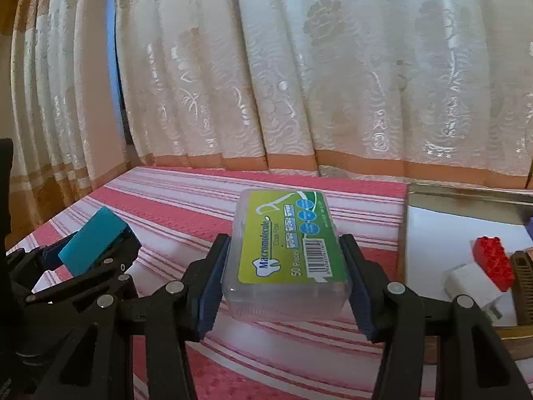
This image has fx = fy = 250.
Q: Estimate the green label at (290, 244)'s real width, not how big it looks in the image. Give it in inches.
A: 1.6
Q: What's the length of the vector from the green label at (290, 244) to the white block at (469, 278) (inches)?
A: 6.7
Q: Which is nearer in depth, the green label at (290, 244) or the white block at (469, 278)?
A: green label
